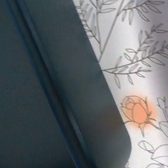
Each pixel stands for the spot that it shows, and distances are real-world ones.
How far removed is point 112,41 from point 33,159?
0.334 ft

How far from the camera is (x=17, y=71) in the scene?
0.186m

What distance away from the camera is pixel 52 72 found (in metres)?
0.115

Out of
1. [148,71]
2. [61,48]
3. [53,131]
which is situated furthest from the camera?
[53,131]

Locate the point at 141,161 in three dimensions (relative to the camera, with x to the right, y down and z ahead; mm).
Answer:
(37, 51, 162)

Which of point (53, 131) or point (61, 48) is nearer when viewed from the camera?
point (61, 48)

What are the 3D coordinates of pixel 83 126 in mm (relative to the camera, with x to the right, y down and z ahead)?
(0, 19, 119)

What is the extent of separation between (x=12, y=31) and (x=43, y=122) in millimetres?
63

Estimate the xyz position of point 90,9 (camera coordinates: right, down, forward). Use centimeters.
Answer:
(0.5, -4.5, 15.8)

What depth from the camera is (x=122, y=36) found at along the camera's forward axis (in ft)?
0.503

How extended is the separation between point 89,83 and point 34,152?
0.263 ft

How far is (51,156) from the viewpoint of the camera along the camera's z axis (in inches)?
7.38

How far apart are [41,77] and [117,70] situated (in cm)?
6.0

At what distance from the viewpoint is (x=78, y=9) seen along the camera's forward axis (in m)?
0.162

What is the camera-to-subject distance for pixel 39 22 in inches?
4.75

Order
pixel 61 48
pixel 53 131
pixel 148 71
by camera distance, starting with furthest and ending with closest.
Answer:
1. pixel 53 131
2. pixel 148 71
3. pixel 61 48

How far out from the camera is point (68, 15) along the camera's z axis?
149mm

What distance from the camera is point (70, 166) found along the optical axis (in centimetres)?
18.2

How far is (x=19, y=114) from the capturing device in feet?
0.632

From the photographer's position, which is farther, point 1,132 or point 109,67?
point 1,132

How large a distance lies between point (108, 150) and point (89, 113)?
22 millimetres
